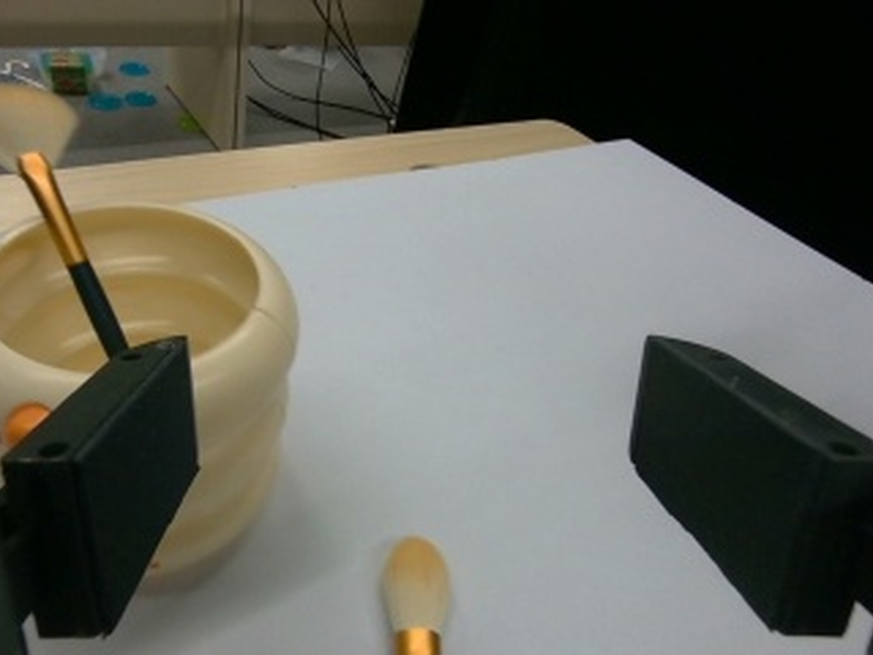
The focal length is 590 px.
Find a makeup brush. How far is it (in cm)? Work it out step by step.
Location: (413, 571)
Edge pixels: (386, 596), (448, 596)
Apparent size = 448 - 386 = 62 px
True size ~ 2.3 cm
Distance = focal length * true size / apparent size = 590 * 2.3 / 62 = 21.9 cm
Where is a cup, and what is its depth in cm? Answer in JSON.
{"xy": [192, 279], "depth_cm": 21.9}
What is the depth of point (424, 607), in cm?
20.8
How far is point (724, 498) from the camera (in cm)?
8.0
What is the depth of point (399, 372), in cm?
30.9
